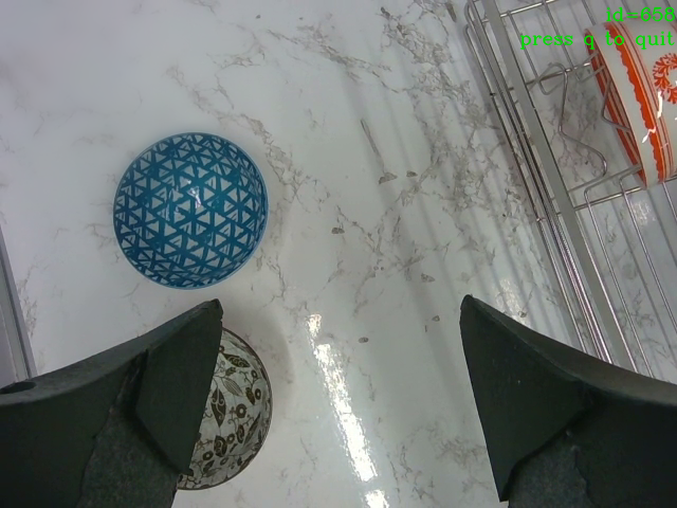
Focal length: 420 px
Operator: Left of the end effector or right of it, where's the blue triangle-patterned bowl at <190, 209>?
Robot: Going by the photo, left.
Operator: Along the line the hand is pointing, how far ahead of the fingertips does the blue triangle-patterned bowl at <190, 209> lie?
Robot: About 174 mm.
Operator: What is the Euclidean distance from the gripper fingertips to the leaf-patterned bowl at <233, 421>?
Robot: My estimate: 233 mm.
